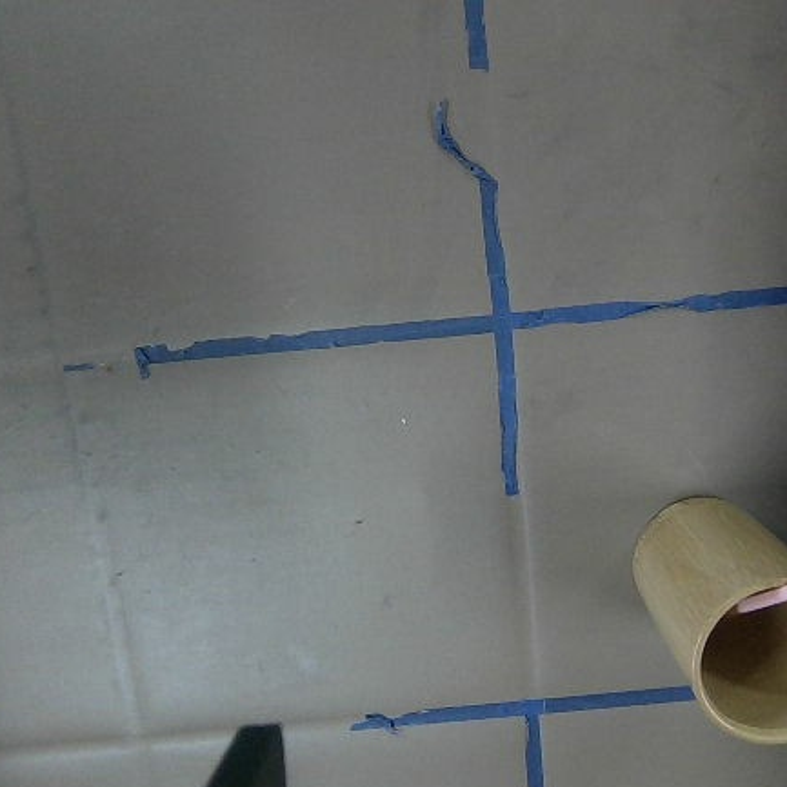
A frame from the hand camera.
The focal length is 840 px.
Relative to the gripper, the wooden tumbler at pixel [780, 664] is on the right.
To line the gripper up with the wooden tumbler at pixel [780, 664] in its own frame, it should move 15 cm right and 9 cm down.
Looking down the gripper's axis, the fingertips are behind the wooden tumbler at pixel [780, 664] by 27 cm.
